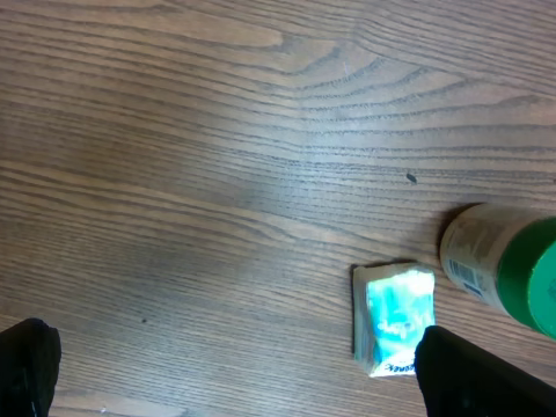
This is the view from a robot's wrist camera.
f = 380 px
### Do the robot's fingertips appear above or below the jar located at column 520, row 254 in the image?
below

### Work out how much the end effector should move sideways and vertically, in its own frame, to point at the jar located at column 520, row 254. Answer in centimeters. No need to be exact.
15 centimeters to the right, 4 centimeters down

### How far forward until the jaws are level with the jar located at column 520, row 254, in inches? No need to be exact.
approx. 4 inches

